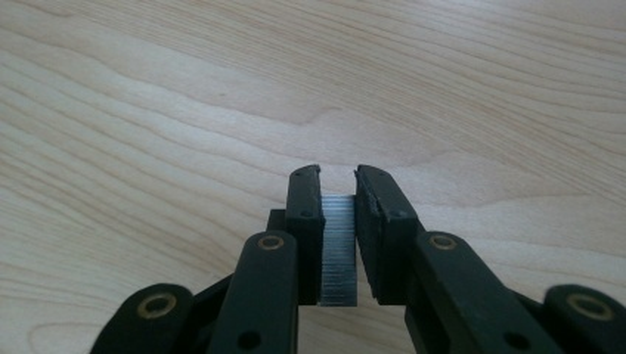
<question>How much deeper does pixel <263, 30> sit in the image than pixel <67, 297>?
[A] 2.4 centimeters [B] 5.1 centimeters [C] 10.8 centimeters [D] 1.1 centimeters</question>
<answer>[A] 2.4 centimeters</answer>
<question>Pixel <126, 36> is less than 12 centimeters from camera, true?
[A] No [B] Yes</question>
<answer>[A] No</answer>
<question>Less than 30 centimeters from the camera: is that where pixel <436, 105> is?
[A] Yes [B] No</question>
<answer>[A] Yes</answer>
